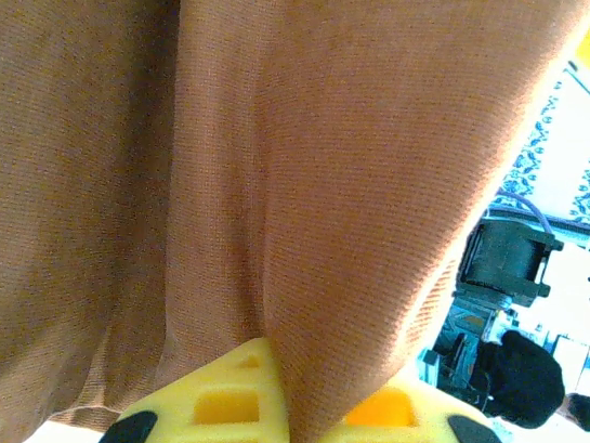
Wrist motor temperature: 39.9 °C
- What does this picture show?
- A close-up of brown fabric held up at a pair of yellow gripper fingers, with some dark equipment in the bright background on the right.
- Work out whether the point at (285,165) or the spot at pixel (573,213) is the more distant one.
- the spot at pixel (573,213)
- How do the spot at pixel (488,370) and the spot at pixel (169,409) compare, which is closer to the camera?
- the spot at pixel (169,409)
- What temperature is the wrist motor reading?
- 39.9 °C
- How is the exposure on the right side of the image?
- It is very bright, with some areas washed out to white.
